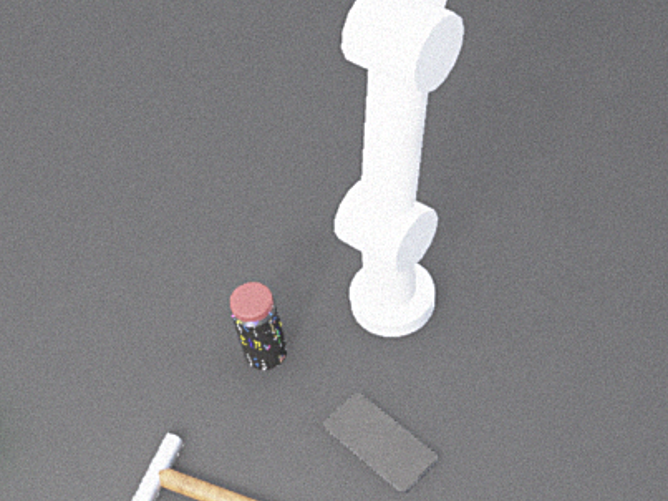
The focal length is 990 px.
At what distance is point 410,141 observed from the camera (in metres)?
1.174

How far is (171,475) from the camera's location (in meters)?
1.282

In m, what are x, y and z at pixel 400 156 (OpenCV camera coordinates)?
(0.077, -0.109, 1.184)

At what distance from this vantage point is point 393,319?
1.388m

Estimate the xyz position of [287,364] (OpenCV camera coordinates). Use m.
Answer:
(-0.065, 0.161, 1.400)

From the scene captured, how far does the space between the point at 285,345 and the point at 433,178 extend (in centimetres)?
38.0

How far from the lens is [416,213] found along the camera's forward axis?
125.4 centimetres

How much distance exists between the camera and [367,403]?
1.341 m

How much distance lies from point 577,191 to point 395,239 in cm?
41.3

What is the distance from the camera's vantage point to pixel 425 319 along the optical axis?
4.624 feet

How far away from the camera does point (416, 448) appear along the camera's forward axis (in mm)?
1295

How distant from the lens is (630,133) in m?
1.597

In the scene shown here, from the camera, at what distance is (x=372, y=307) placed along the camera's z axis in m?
1.403

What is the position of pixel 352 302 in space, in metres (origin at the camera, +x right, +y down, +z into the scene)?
(0.025, 0.074, 1.416)
